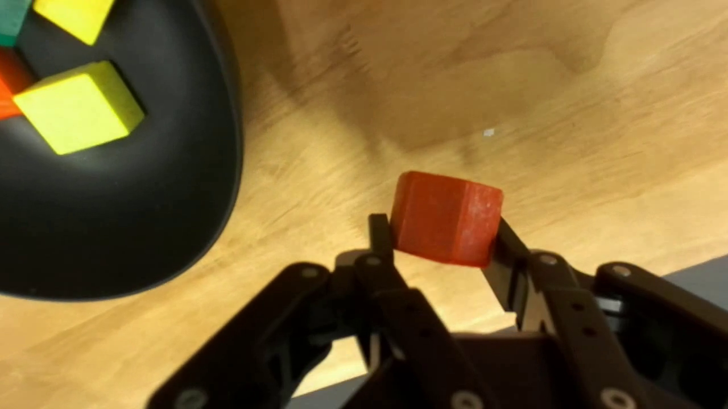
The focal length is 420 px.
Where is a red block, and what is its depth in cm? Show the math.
Position in the image: (446, 211)
Opposite edges: (393, 208), (497, 230)
Span in pixels = √((497 - 393)² + (230 - 208)²) = 106 px
Actual span ≈ 3.8 cm
Depth = focal length · actual span / span in pixels = 420 · 3.8 / 106 = 15.1 cm
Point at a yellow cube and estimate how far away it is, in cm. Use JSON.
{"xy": [79, 107], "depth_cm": 17.2}
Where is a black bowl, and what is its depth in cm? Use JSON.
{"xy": [117, 208], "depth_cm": 20.1}
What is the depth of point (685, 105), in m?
0.196
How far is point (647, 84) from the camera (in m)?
0.190
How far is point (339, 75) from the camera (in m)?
0.187
